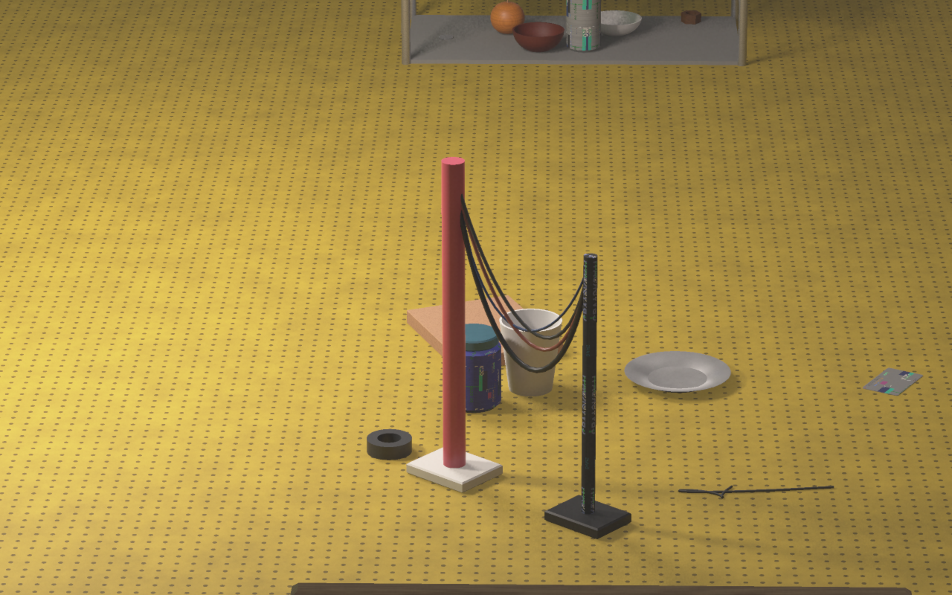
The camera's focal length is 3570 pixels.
The card at (892, 381) lies at a distance from the cup at (529, 355) of about 0.51 m.
Seen from the camera, the card at (892, 381) lies at a depth of 4.96 m.
The depth at the jar at (482, 368) is 4.83 m.
The cup at (529, 355) is at a depth of 4.88 m.
The real-world distance between the spot at pixel (565, 317) and the jar at (482, 368) is approximately 0.38 m.
Judging by eye, the spot at pixel (593, 471) is 4.50 m from the camera.
Measured from the camera, the spot at pixel (518, 162) is 5.83 m away.
The camera sees the spot at pixel (443, 323) at a depth of 4.59 m.
